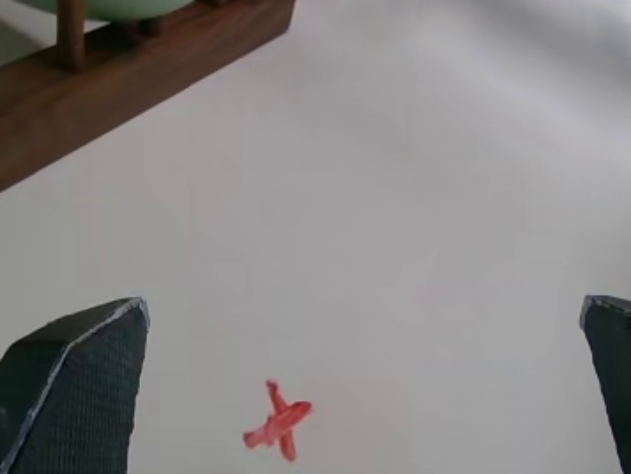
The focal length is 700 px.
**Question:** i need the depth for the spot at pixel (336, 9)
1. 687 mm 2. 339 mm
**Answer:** 2

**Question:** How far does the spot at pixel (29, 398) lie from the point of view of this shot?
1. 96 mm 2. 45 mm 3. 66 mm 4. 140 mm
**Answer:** 3

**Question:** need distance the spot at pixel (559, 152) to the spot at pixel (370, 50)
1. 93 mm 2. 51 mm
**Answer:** 1

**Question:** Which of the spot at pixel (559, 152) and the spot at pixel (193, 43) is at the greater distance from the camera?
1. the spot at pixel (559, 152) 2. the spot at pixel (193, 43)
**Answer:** 1

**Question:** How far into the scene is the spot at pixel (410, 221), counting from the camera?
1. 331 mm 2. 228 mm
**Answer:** 2

